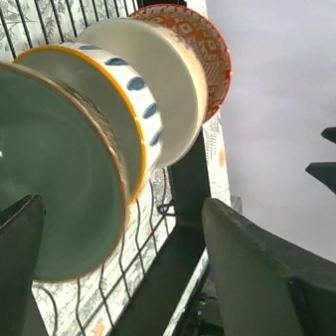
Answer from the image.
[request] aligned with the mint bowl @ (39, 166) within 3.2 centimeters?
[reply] no
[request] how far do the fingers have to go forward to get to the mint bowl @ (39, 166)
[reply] approximately 0.034 meters
